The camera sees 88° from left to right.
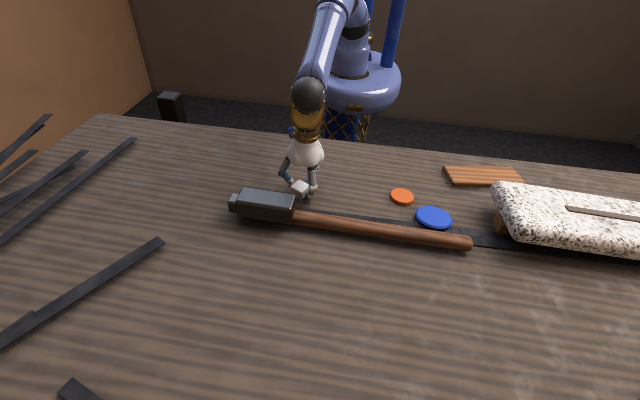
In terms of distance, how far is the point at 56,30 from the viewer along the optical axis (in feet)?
6.589

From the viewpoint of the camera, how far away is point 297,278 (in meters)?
0.664

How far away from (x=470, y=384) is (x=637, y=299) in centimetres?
44.8

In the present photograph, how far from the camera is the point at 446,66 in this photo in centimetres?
267.9

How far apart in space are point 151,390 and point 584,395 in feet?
2.216

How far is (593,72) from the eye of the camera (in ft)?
8.514

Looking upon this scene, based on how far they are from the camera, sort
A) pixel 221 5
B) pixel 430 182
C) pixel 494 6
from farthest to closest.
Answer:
pixel 221 5 → pixel 494 6 → pixel 430 182

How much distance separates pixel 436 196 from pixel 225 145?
2.095ft

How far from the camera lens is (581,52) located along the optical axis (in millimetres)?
2515

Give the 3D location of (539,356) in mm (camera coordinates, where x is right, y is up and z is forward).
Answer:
(380, -271, 574)

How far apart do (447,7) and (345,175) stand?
85.31 inches

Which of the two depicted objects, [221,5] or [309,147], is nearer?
[309,147]

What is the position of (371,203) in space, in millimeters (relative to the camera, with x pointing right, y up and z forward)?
(133, -9, 857)

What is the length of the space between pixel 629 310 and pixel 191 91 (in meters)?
3.225

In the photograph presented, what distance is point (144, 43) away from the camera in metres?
2.810

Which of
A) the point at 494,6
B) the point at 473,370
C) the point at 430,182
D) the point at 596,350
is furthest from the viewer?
the point at 494,6

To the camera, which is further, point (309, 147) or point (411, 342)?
point (309, 147)

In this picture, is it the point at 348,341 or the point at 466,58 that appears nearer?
the point at 348,341

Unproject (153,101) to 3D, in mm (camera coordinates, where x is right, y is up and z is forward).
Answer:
(-1472, 871, 2929)

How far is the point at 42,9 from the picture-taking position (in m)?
1.902

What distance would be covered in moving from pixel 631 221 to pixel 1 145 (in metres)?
2.631

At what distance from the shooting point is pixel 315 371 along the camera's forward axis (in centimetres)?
53.0

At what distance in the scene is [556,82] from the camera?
8.761 feet
